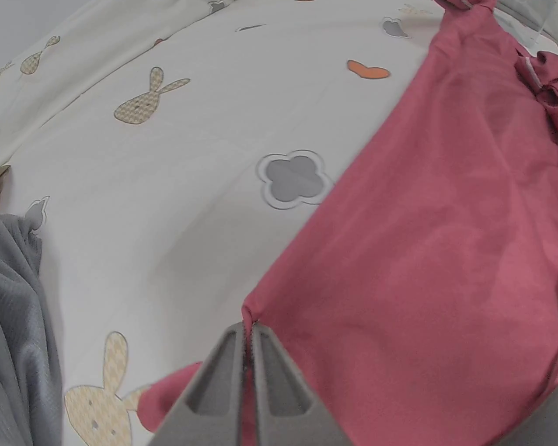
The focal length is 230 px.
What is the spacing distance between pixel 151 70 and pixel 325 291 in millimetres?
299

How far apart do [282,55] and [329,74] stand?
0.195 ft

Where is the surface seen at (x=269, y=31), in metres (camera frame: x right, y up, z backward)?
(-0.004, 0.241, -0.231)

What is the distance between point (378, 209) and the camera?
0.394ft

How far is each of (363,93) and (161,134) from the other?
0.175 metres

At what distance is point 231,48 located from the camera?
0.711 ft

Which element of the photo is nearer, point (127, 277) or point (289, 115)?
point (127, 277)

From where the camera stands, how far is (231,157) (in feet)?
0.493

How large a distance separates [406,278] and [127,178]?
193mm

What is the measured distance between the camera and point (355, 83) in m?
0.179

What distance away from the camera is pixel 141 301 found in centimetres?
11.2

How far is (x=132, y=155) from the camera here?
6.18 inches

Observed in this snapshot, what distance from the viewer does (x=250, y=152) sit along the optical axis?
0.151 m

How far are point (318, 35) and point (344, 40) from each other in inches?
1.25

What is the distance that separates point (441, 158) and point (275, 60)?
177 mm

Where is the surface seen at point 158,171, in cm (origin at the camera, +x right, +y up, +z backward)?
(-8.8, 3.7, -14.8)

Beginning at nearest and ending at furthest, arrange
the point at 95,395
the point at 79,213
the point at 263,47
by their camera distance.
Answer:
the point at 95,395 < the point at 79,213 < the point at 263,47

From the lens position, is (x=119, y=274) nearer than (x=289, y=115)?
Yes

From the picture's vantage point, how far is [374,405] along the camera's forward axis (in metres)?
0.085

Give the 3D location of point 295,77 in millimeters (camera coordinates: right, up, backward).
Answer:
(19, 132, -185)

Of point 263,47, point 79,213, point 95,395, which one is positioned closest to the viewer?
point 95,395

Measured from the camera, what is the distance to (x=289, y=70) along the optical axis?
19.0 centimetres

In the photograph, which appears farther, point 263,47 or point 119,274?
point 263,47
